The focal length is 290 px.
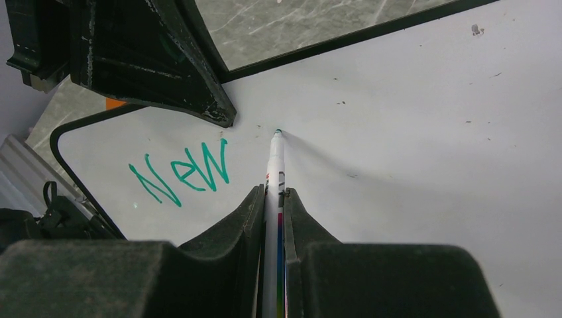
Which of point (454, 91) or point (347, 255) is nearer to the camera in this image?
point (347, 255)

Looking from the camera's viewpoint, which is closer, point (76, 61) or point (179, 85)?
point (76, 61)

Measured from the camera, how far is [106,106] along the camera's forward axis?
0.487m

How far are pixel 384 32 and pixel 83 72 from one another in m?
0.160

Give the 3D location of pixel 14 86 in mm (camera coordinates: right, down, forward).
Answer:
(-496, -131, 520)

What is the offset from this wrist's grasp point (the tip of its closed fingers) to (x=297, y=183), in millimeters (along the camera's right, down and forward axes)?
(14, 1, 65)

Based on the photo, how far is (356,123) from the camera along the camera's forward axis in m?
0.187

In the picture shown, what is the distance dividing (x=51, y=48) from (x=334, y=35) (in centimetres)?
34.2

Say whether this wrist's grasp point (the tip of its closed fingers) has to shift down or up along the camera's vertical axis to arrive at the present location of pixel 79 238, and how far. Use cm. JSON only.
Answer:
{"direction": "down", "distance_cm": 10.4}

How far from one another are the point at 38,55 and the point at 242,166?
12.8 cm

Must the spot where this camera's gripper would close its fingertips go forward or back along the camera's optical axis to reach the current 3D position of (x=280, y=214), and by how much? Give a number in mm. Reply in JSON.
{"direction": "back", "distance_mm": 25}

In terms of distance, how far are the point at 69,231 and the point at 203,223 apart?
328 millimetres

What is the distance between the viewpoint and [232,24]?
0.450 meters

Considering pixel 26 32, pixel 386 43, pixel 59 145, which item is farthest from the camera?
pixel 59 145

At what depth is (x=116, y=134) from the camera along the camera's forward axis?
21.3cm

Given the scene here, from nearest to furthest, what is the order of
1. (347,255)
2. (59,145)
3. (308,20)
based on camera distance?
(347,255), (59,145), (308,20)

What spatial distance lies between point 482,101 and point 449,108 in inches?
0.72

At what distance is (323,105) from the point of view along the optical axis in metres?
0.183

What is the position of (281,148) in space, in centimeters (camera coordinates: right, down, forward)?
(-0.3, -0.6, 17.4)

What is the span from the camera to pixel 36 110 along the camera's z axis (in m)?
0.565

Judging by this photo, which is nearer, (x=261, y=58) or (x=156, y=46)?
(x=156, y=46)

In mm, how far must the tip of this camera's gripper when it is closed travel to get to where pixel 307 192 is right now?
70

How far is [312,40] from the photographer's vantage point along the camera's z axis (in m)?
0.405

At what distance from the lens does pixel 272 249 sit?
0.108 meters

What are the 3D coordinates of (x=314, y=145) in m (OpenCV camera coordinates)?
(0.019, -0.009, 0.198)

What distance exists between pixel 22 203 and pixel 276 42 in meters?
0.529

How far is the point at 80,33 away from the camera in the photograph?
130mm
